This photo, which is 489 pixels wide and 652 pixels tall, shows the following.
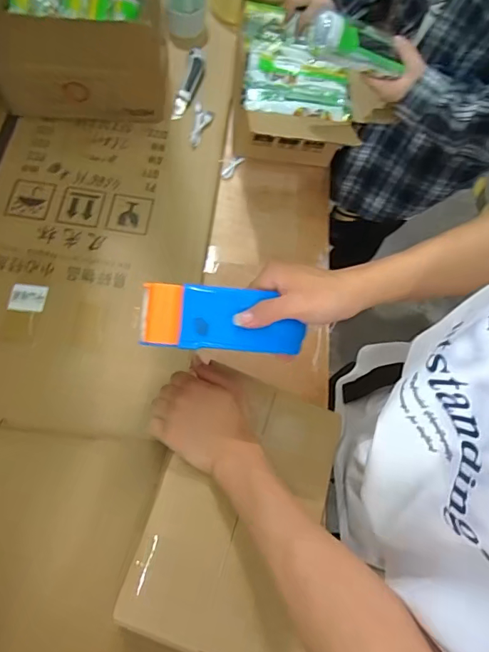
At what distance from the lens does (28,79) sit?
25.87 inches

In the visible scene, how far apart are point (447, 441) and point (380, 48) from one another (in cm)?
54.2

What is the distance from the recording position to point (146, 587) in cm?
44.1

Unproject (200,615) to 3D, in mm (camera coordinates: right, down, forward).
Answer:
(-44, 281, 443)

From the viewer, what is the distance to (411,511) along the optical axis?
1.143ft

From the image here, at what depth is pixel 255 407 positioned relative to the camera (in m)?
0.50

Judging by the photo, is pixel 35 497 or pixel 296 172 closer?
pixel 35 497

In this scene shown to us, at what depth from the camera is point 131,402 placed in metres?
0.59

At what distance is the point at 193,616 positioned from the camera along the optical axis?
439mm

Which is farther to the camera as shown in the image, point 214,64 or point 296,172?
point 214,64

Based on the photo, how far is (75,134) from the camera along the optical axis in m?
0.74

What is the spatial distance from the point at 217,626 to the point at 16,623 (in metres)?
0.29

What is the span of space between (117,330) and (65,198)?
0.818 ft

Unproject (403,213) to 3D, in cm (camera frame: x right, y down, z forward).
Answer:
(31.9, -23.0, 88.8)

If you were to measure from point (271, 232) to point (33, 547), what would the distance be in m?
0.59

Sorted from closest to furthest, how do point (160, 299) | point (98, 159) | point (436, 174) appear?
point (160, 299) → point (98, 159) → point (436, 174)

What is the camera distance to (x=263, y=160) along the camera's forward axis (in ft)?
2.52

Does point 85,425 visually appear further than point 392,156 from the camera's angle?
No

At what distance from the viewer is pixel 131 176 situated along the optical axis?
28.39 inches

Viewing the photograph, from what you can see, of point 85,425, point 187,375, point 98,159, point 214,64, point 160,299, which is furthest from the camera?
point 214,64

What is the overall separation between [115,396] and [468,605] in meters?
0.45

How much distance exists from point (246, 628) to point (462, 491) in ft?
0.94

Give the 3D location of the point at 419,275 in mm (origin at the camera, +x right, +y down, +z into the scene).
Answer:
(157, -47, 401)
